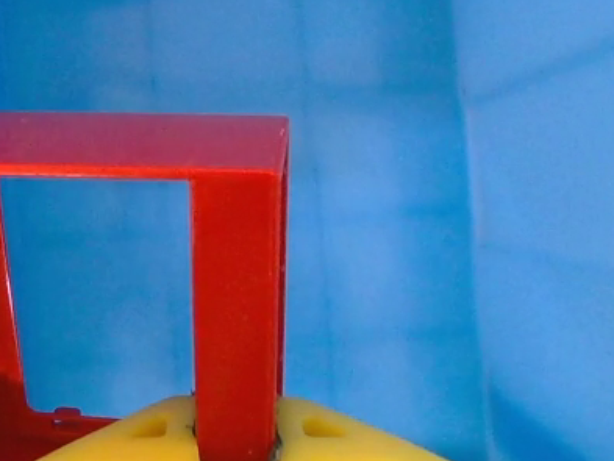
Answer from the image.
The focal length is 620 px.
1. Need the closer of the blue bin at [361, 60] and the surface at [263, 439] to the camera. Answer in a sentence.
It looks like the surface at [263, 439] is nearer.
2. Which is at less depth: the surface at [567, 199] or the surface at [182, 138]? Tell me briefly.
the surface at [182, 138]
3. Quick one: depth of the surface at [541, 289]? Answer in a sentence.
I'd say 139 millimetres.
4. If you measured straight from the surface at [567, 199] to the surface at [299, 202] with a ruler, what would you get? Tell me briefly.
68 millimetres or so.
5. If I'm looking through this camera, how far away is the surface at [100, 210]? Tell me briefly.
164 millimetres, roughly.
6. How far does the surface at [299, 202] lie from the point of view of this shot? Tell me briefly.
Roughly 168 millimetres.
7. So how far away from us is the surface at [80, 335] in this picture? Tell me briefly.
166 millimetres or so.
